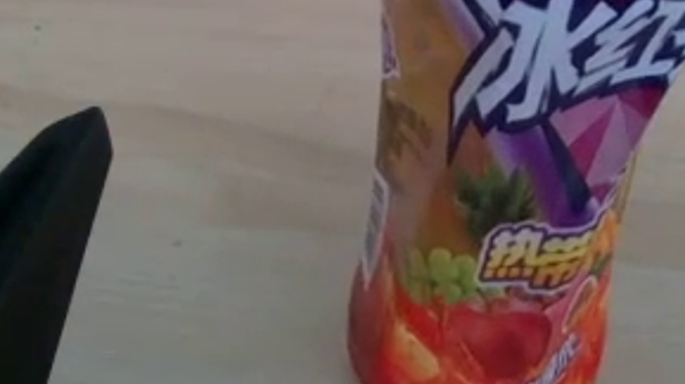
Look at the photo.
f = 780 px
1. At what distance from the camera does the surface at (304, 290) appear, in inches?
I'd estimate 8.9 in.
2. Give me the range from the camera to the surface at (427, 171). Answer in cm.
Around 14.0 cm.
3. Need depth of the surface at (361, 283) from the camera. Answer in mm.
Roughly 185 mm from the viewpoint.
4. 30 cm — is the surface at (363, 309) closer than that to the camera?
Yes
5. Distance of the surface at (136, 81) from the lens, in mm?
Maybe 308 mm.
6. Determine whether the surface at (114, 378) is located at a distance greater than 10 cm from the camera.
Yes
